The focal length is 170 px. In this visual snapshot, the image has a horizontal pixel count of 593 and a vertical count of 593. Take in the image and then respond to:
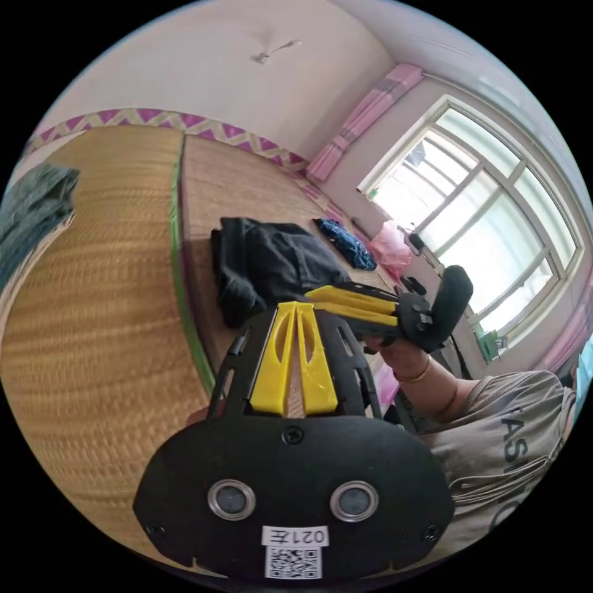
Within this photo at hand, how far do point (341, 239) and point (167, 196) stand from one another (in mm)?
795

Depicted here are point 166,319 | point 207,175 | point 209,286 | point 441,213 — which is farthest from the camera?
point 441,213

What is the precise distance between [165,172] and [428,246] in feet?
7.137

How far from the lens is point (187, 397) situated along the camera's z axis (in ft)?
0.643

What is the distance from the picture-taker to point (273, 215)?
689mm

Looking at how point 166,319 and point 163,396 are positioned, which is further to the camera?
point 166,319

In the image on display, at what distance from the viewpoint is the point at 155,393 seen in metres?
0.170

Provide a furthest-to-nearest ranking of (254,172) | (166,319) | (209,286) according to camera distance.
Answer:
(254,172)
(209,286)
(166,319)

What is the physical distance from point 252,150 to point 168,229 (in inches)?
75.96

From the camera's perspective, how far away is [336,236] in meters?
0.867

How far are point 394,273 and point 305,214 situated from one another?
902mm

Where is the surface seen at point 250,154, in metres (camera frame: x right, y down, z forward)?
(-0.492, -1.515, 1.369)

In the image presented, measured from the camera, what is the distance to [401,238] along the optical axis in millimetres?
1226

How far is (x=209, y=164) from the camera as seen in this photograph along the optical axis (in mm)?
704

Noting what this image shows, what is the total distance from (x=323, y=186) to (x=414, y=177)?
113.4 cm

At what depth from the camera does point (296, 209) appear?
36.15 inches

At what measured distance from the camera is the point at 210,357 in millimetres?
252

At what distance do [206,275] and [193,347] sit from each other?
159 mm

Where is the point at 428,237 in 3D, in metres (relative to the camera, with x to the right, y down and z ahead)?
(1.387, -0.688, 1.474)

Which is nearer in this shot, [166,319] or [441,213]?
[166,319]

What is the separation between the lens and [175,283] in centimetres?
28.0

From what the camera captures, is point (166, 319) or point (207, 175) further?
point (207, 175)

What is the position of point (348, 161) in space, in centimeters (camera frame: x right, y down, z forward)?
(61.3, -172.8, 167.8)
